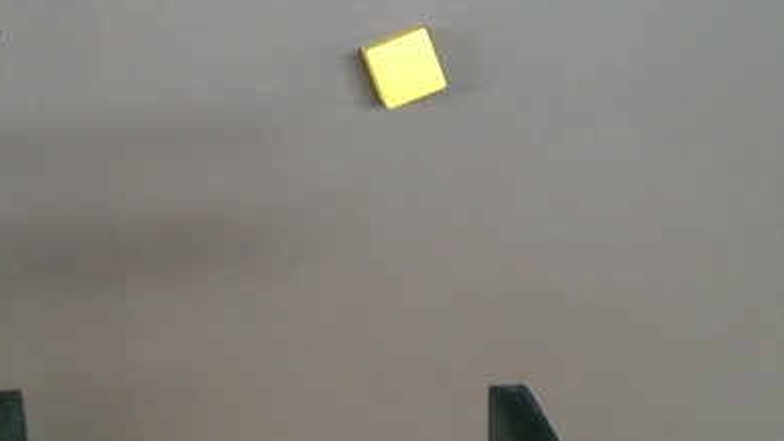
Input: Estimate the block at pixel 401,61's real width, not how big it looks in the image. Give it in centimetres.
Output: The block at pixel 401,61: about 5.3cm.
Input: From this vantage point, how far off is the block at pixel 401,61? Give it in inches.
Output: Maybe 24.5in.
